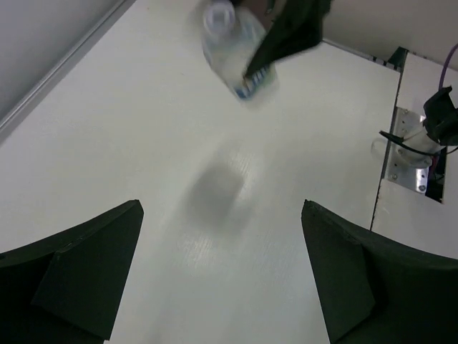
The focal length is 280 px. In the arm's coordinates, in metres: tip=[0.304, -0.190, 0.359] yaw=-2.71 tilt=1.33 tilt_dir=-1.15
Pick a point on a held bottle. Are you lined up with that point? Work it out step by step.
Held bottle: at (236, 54)
Spot straight below the gripper: (215, 278)
Error right in the picture ≈ 0.016 m
Error up in the picture ≈ 0.169 m
Picture right, in the arm's axes = (cos(yaw), sin(yaw)) = (cos(-2.71), sin(-2.71)) = (-0.908, -0.418)
Picture up, in the arm's axes = (-sin(yaw), cos(yaw)) = (0.418, -0.908)
Move = error right × picture right + error up × picture up = 0.016 × (-0.908, -0.418) + 0.169 × (0.418, -0.908) = (0.056, -0.160) m
New position = tip + move = (0.304, -0.190) + (0.056, -0.160) = (0.360, -0.350) m
Distance to move = √(0.056² + (-0.160)²) = 0.170 m
Lined up (within 0.02 m)? 0.170 ≥ 0.02, so no
